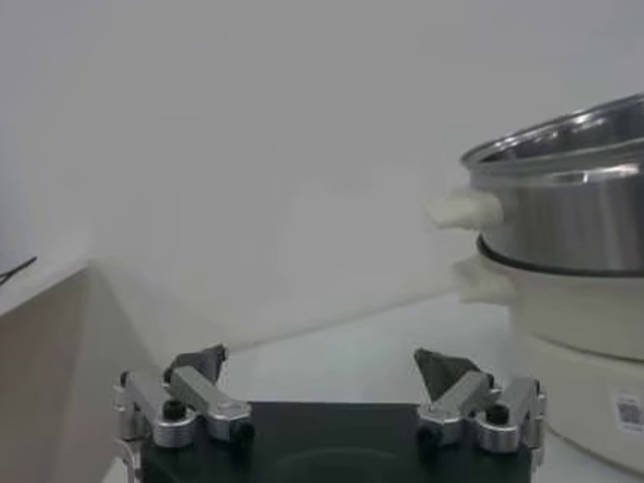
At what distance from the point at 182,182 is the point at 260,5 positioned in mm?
269

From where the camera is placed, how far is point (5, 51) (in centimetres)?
68.0

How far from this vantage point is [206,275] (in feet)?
2.414

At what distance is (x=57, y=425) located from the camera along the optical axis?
2.599ft

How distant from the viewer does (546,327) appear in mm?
350

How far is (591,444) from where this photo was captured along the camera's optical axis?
0.348 meters

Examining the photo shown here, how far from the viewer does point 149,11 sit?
664 mm

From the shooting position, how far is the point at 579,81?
2.190ft

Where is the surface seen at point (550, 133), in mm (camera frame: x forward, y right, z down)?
(478, 220, -104)

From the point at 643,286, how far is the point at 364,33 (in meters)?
0.506

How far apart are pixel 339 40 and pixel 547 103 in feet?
0.975

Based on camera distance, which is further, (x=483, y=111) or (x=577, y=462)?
(x=483, y=111)

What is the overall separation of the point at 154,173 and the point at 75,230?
154 mm

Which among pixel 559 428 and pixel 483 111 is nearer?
pixel 559 428

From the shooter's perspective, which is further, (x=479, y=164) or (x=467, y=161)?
(x=467, y=161)

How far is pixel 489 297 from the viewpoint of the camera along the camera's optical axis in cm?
36.9

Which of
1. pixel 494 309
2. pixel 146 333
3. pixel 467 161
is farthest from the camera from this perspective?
pixel 146 333

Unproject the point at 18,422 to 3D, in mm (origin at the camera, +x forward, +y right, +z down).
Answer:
(793, -505, 301)

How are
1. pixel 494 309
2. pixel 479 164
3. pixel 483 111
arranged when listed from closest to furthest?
pixel 479 164
pixel 494 309
pixel 483 111

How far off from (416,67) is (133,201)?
449 mm

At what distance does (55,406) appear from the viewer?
0.786m

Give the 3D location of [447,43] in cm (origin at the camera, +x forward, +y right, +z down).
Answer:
(66.3, 16.9, -26.6)

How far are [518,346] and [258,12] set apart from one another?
533 millimetres
